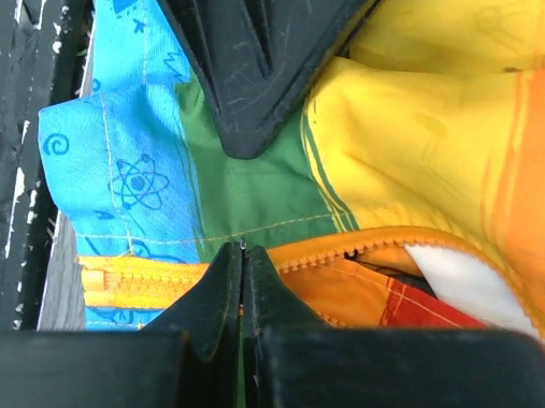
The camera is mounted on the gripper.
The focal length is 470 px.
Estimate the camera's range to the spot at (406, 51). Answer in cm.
~13.7 centimeters
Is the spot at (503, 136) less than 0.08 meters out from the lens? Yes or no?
No
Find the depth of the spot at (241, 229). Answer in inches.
~5.9 inches
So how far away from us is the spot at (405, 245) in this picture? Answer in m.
~0.146 meters
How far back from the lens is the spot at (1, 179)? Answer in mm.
~185 millimeters
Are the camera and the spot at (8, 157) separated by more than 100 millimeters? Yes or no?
Yes
